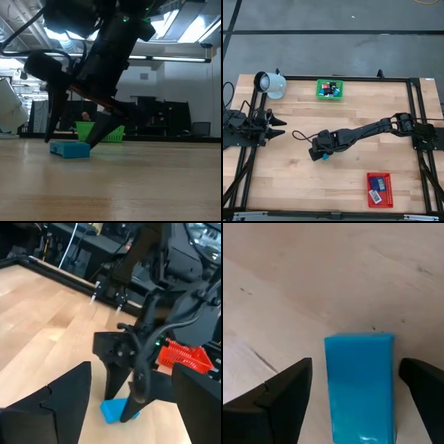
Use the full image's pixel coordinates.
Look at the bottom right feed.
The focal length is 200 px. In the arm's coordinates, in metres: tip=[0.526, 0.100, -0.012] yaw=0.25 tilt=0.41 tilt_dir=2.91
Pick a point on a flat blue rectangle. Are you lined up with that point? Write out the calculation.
Flat blue rectangle: pixel (359, 386)
Spot straight below the gripper: (363, 365)
Error right in the picture ≈ 0.004 m
Error up in the picture ≈ -0.004 m
Picture right, in the arm's axes = (cos(yaw), sin(yaw)) = (cos(0.25), sin(0.25)) = (0.969, 0.247)
Picture up, in the arm's axes = (-sin(yaw), cos(yaw)) = (-0.247, 0.969)
Move = error right × picture right + error up × picture up = 0.004 × (0.969, 0.247) + (-0.004) × (-0.247, 0.969) = (0.005, -0.003) m
New position = tip + move = (0.526, 0.100) + (0.005, -0.003) = (0.531, 0.097) m
Distance to move = √(0.005² + (-0.003)²) = 0.006 m
Lined up (within 0.02 m)? 0.006 < 0.02, so yes
